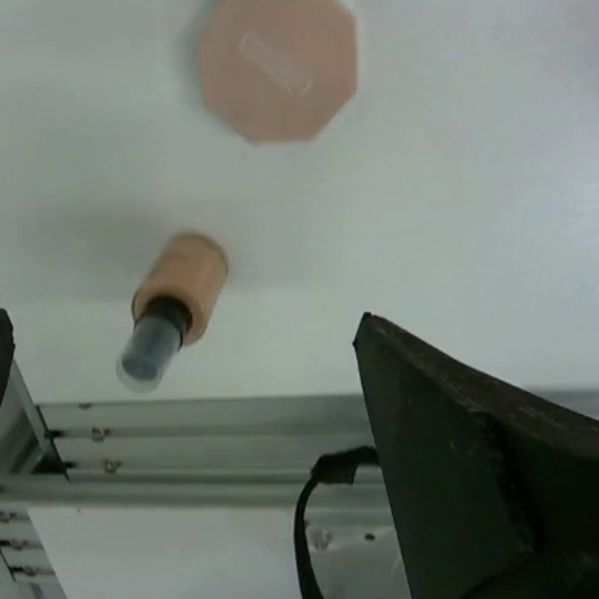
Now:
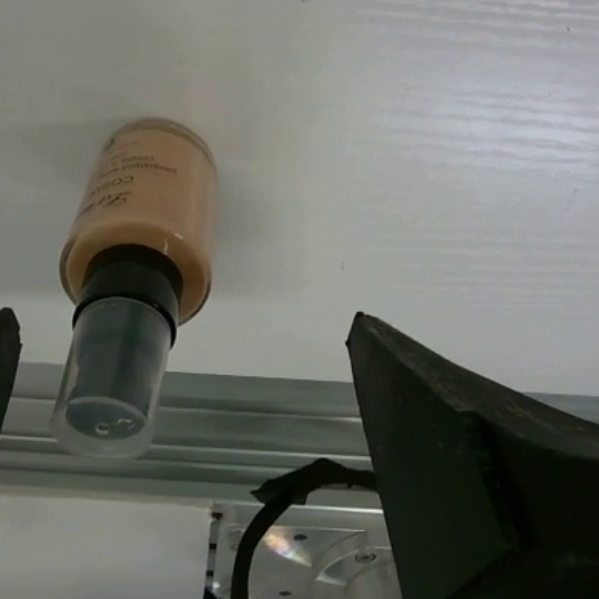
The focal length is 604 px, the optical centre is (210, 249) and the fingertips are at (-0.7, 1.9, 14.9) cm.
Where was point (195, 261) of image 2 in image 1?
[197, 301]
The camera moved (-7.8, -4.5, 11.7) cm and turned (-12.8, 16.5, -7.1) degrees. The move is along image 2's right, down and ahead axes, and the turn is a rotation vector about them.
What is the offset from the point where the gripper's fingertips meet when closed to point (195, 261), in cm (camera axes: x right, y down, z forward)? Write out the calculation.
Match in image 1: (197, 301)
Lens distortion: small
Without the rotation = (197, 301) rotated by (12.8, -16.5, 7.1) degrees = (18, 151)
Disparity in x = 18 - 195 = -177 px
Pixels from centre = 18 - 210 = -192 px
Depth = (focal length * move right - pixels from centre * move ahead) / disparity = (604 * (-7.8) - (-192) * 11.7) / (-177) = (-4711.2 - (-2246.4)) / (-177) = -2464.8 / (-177) = 13.9 cm
Right of the camera = (x - centre x) * depth / focal length = (195 - 210) * 13.9 / 604 = -0.3 cm
Down from the camera = (y - centre y) * depth / focal length = (261 - 249) * 13.9 / 604 = 0.3 cm
Offset = (right, down, depth) - fingertips = (-0.3, 0.3, 13.9) - (-0.7, 1.9, 14.9) = (0.4, -1.6, -1.0) cm
Would the fingertips close on that exact spot? maybe
